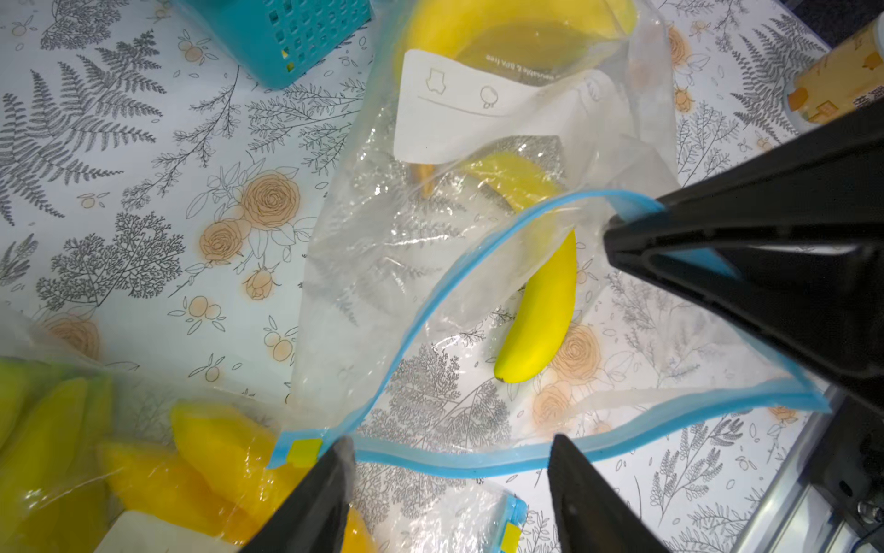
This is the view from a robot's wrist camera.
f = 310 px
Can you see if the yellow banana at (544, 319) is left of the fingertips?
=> no
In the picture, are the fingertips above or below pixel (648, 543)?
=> In the picture, the fingertips are above pixel (648, 543).
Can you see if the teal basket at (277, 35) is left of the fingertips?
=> yes
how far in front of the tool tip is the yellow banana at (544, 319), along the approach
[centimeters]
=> The yellow banana at (544, 319): 10.1 cm.
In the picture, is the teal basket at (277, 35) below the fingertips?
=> No.
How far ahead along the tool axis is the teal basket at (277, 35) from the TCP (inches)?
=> It's 7.0 in.
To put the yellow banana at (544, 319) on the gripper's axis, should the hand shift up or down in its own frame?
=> You'd move down.
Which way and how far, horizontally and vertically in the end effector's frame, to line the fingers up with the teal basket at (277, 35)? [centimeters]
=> Move 10.7 cm left and 12.5 cm up.
